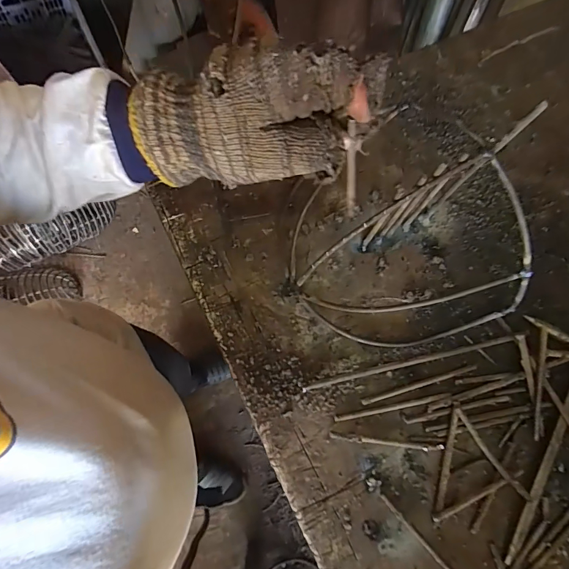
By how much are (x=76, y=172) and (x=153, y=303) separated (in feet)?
3.571

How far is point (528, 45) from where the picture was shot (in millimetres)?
518

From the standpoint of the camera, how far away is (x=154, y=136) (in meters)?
0.256

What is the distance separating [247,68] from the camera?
235 millimetres

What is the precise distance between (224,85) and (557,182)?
0.420 metres

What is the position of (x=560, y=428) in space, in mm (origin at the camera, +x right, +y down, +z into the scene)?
(260, 136, 370)

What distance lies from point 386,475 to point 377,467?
0.011 meters

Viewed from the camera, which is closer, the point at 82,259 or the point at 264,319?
the point at 264,319

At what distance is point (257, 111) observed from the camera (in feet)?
0.795

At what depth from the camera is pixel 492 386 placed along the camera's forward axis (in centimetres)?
38.1

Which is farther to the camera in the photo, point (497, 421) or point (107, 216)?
point (107, 216)

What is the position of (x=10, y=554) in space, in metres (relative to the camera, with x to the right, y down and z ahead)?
(-0.128, 0.126, 0.183)

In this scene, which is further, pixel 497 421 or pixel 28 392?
pixel 497 421

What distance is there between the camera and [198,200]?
41.6cm

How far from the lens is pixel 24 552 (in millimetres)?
190

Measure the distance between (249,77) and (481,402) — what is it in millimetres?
353

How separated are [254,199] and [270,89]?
0.623 feet

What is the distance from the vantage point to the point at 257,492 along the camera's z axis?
45.48 inches

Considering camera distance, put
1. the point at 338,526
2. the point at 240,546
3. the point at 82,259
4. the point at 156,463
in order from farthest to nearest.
the point at 82,259 → the point at 240,546 → the point at 338,526 → the point at 156,463

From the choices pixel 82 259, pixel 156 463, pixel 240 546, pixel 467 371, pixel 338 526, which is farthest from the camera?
pixel 82 259

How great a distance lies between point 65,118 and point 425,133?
0.387 metres

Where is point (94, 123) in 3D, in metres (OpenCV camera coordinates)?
(-0.122, -0.103, 0.252)

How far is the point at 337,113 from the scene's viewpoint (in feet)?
0.840
